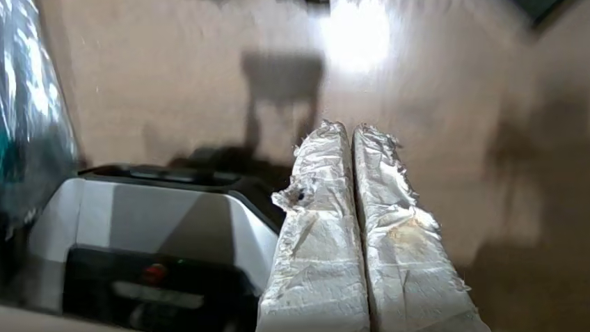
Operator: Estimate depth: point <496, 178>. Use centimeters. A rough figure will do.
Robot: 68 cm or so.
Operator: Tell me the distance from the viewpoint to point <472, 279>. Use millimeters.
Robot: The camera is 739 mm from point <472, 279>.
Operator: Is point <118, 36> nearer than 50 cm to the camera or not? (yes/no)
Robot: No
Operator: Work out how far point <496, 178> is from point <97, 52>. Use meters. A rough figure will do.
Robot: Around 0.73 m.
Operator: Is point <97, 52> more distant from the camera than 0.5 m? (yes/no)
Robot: Yes
